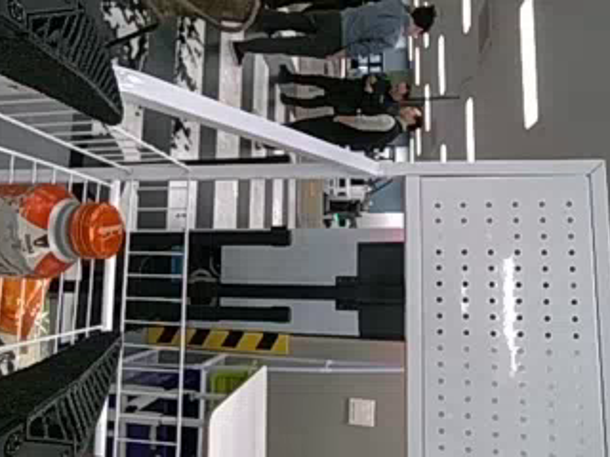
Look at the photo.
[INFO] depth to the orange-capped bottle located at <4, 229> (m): 0.25
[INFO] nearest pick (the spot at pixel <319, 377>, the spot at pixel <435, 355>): spot at pixel <435, 355>
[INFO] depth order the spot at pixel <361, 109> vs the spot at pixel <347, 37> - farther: spot at pixel <361, 109>
